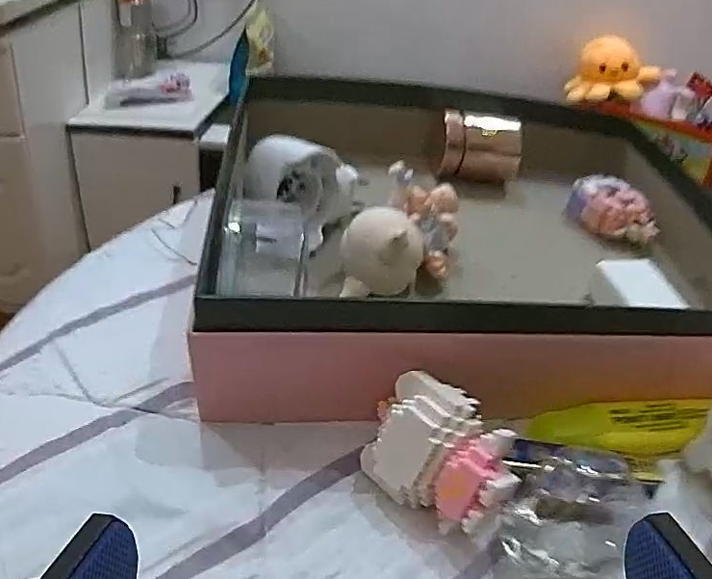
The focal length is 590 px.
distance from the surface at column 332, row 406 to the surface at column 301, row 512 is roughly 0.044 m
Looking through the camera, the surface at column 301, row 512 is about 0.192 m away.
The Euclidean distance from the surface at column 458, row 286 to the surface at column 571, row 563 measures 0.154 m.
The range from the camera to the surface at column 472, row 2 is 1.229 m.
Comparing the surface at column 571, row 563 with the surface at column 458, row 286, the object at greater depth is the surface at column 458, row 286.
